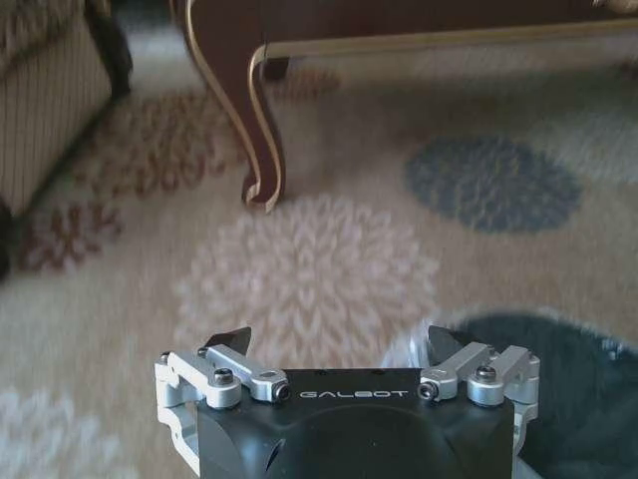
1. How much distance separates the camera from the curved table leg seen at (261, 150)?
Its depth is about 72.3 centimeters.
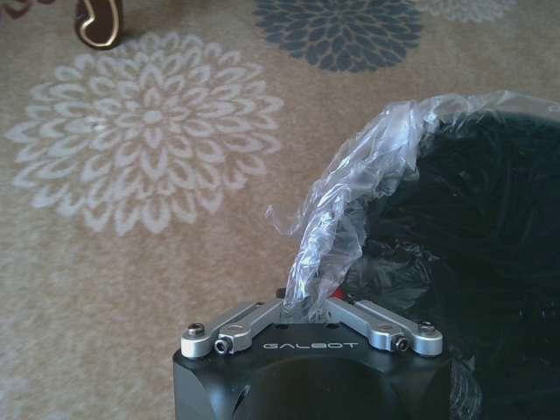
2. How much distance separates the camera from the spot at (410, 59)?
Its depth is about 70.7 centimeters.
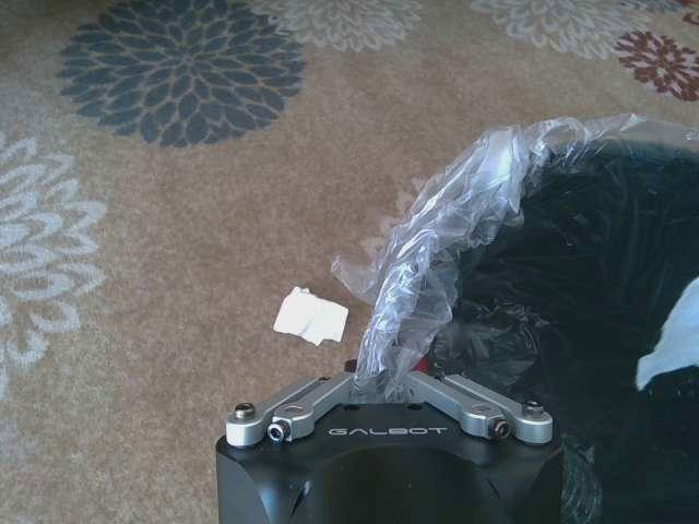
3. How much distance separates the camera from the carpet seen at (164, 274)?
Its depth is about 51.0 centimeters.
